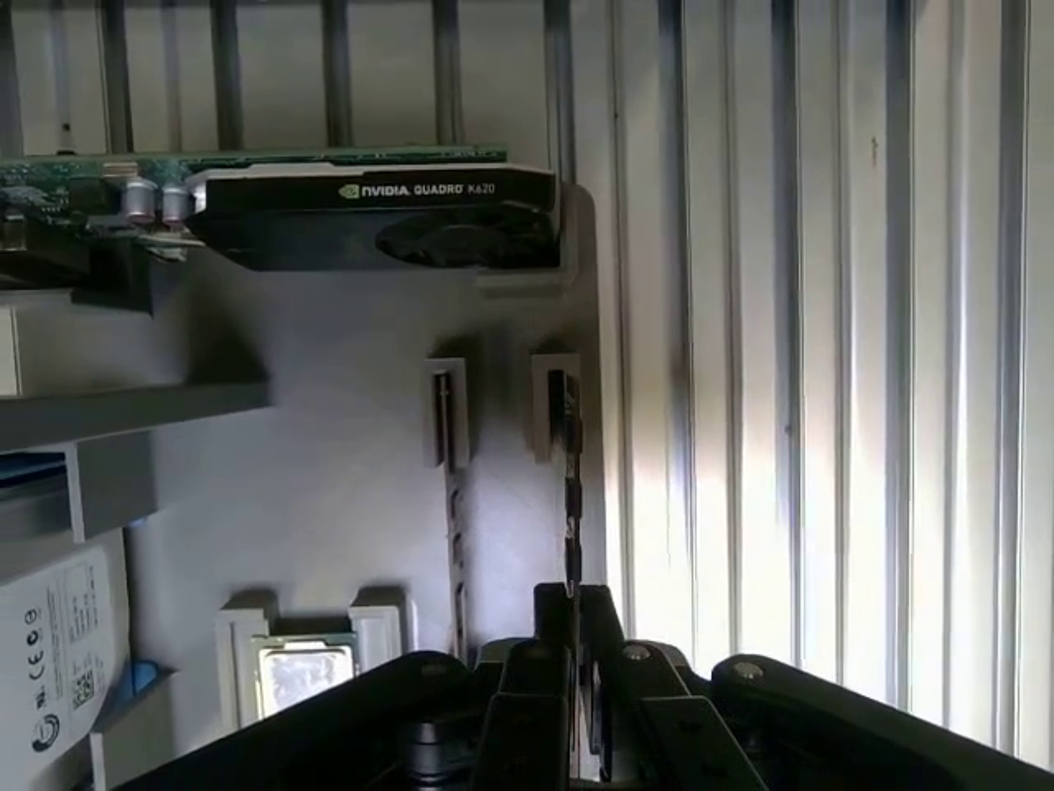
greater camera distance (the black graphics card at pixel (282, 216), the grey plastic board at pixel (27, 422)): black graphics card
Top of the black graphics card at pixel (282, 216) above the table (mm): 79
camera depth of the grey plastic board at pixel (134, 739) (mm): 215
